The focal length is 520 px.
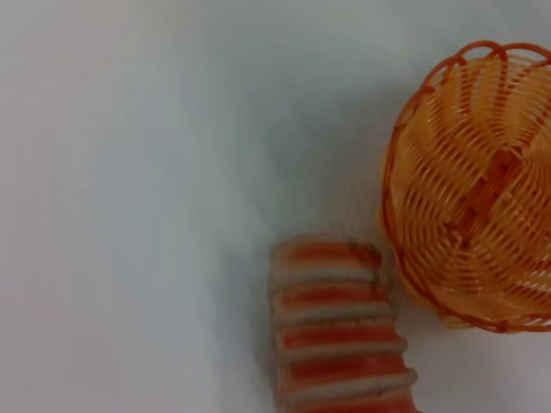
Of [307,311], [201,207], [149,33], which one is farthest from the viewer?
[149,33]

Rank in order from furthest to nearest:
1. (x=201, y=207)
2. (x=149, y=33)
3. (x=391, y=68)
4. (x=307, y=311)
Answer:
(x=391, y=68) → (x=149, y=33) → (x=201, y=207) → (x=307, y=311)

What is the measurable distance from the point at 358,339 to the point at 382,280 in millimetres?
35

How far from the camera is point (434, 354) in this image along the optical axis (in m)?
0.27

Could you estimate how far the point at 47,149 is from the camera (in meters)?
0.26

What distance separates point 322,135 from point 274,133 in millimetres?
30

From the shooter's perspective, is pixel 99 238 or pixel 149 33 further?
pixel 149 33

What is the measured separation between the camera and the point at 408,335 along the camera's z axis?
0.27m

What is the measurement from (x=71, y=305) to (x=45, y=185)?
0.06m

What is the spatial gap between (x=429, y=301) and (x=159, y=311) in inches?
4.89

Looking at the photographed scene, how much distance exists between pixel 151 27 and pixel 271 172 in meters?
0.11

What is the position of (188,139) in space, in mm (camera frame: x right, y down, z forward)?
(-44, -37, 283)

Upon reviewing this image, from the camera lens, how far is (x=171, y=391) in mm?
233

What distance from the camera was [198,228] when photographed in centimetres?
26.6

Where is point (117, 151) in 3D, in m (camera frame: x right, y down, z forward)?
(-0.078, -0.029, 0.269)

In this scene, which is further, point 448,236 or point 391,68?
point 391,68

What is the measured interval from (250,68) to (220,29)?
0.03 meters

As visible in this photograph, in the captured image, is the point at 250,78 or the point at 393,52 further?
the point at 393,52

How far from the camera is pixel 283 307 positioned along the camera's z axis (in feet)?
0.76

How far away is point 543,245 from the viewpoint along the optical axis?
28.7cm

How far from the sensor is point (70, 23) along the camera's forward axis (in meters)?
0.29

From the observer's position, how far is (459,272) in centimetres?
27.5

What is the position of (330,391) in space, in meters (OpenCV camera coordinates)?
(0.025, 0.075, 0.215)
